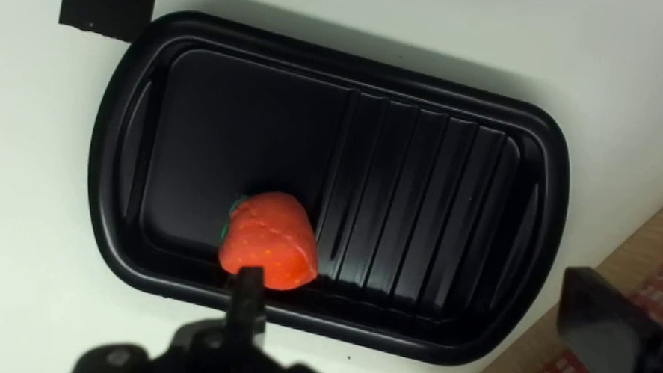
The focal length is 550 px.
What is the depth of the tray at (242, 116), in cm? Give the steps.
Physical span ≈ 26.2 cm
Edge pixels: (93, 130), (554, 257)
Apparent span = sqrt((554 - 93)^2 + (257 - 130)^2) = 478 px
Depth = focal length * physical span / apparent span = 550 * 26.2 / 478 = 30.1 cm
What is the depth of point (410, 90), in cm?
28.2
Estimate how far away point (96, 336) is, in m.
0.350
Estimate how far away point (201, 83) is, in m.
0.309
